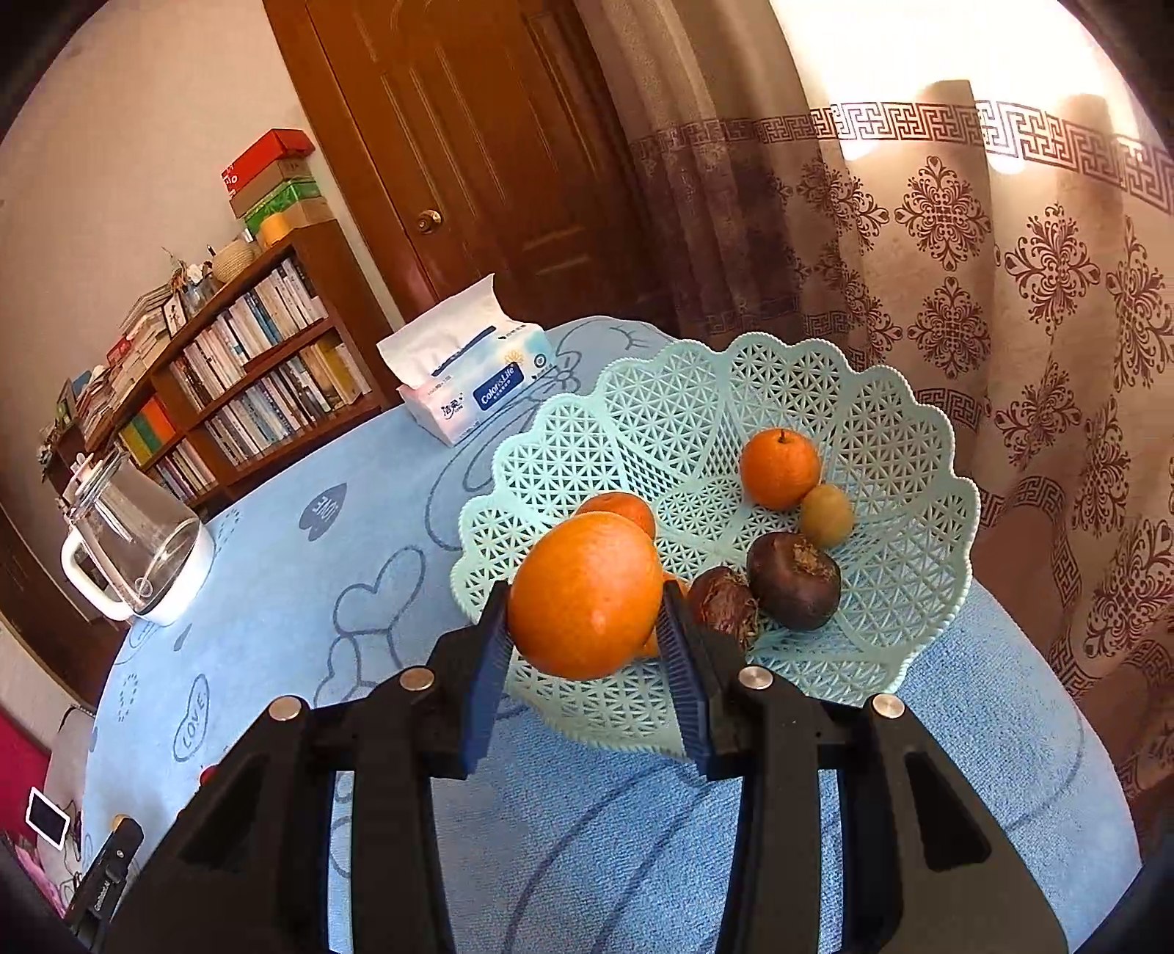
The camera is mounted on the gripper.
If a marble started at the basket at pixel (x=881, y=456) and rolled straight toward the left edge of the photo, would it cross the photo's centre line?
yes

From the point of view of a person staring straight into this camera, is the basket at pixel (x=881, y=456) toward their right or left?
left

